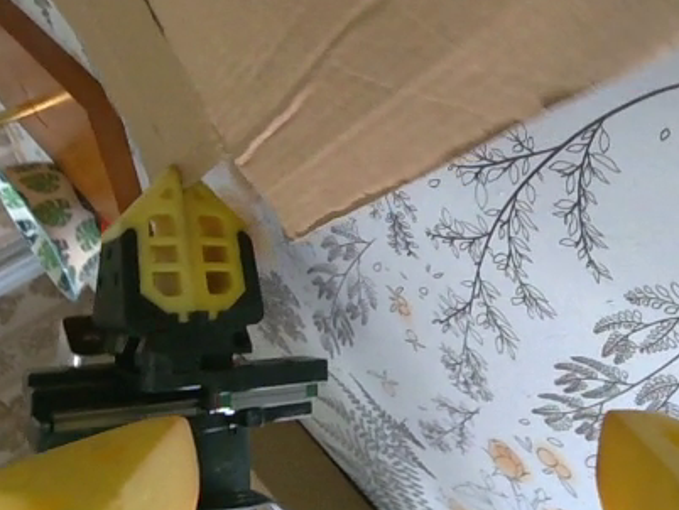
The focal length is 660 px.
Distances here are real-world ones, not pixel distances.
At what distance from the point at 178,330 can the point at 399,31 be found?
0.138 metres

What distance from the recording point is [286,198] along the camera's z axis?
223mm

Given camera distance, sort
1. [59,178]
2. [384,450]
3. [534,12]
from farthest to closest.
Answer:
[59,178], [384,450], [534,12]

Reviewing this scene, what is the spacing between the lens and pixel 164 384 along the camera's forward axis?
0.762ft

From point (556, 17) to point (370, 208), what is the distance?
11.9 cm

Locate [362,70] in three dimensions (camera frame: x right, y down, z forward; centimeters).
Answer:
(0.6, -4.7, 16.3)

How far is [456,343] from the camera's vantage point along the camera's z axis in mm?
232

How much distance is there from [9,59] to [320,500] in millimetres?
353

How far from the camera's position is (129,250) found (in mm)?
243

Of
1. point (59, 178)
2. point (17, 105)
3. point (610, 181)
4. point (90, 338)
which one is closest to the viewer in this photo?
point (610, 181)

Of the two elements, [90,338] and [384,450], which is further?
[384,450]

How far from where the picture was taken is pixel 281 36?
7.10 inches

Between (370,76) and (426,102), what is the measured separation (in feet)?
0.058

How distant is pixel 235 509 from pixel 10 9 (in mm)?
361

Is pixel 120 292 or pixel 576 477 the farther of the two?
pixel 120 292

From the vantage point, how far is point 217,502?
0.792 feet

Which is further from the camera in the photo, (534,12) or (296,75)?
(296,75)

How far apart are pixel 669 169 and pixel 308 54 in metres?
0.096

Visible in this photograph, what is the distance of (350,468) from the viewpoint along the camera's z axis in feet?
1.332

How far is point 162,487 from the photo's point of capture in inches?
3.41

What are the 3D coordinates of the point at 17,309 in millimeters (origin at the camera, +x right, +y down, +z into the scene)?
(-415, 69, 891)

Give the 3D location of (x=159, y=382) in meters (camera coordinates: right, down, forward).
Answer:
(-0.060, 0.042, 0.231)

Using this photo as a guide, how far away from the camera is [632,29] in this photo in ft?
0.354
